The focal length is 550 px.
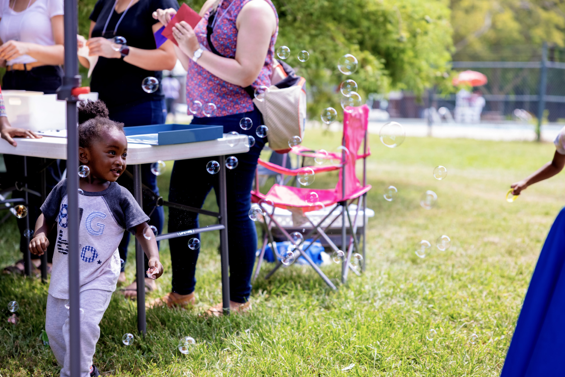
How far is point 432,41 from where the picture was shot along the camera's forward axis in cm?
639

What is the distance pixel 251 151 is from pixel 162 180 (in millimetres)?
4650

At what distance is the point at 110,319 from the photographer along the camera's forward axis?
2.62m

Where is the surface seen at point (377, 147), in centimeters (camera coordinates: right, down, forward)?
(218, -95, 1255)

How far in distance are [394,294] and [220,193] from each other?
1285 millimetres

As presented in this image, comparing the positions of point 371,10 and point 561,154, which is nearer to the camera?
point 561,154

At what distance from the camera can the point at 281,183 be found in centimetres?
443

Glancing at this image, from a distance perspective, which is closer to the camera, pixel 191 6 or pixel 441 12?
pixel 191 6

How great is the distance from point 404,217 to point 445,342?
3.07 meters

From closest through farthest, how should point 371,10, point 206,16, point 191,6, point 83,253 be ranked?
point 83,253
point 206,16
point 191,6
point 371,10

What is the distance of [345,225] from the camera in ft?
11.4

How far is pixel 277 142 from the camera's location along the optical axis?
2684mm

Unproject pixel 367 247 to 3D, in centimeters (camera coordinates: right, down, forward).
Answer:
(67, 47, 435)

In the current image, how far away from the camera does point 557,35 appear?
81.9 ft

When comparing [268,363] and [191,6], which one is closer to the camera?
[268,363]

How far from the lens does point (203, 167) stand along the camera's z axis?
8.57 feet

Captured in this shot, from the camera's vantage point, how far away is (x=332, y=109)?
320cm

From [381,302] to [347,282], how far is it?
36 cm

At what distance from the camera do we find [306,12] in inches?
214

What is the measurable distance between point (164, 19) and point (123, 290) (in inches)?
60.3

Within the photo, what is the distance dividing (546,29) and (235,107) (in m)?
26.8

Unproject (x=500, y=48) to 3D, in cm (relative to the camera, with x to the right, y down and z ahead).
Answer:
(1029, -660, 2592)

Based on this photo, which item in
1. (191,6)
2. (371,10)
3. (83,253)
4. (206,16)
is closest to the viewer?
(83,253)
